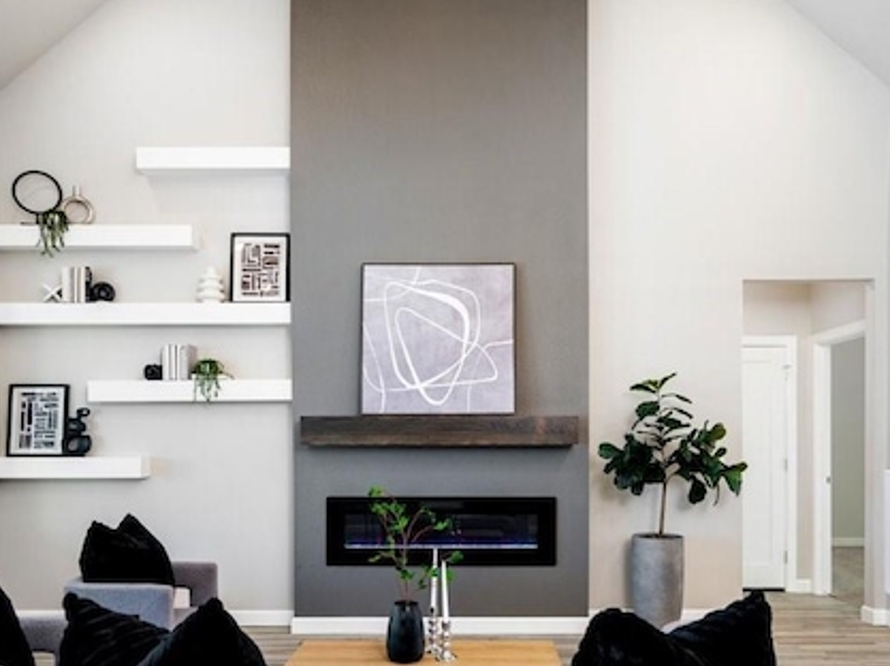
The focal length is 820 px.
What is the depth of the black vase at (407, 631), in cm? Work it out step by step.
Opposite edges: (405, 599), (405, 664)
Actual size ≈ 24.9 cm
Size in the image = 664 − 599 = 65 px
Distance = focal length × actual size / size in the image = 820 × 24.9 / 65 = 314.1 cm
